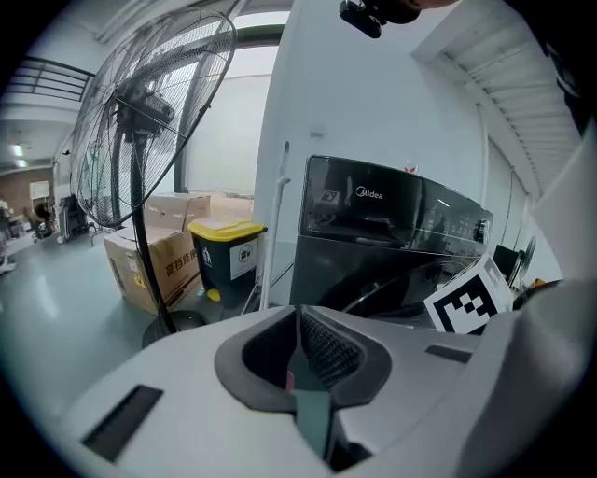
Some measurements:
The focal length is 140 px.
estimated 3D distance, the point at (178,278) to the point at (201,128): 57.3 in
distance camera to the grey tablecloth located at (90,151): grey tablecloth not visible
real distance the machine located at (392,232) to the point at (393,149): 41.4 in
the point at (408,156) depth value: 33.5 in
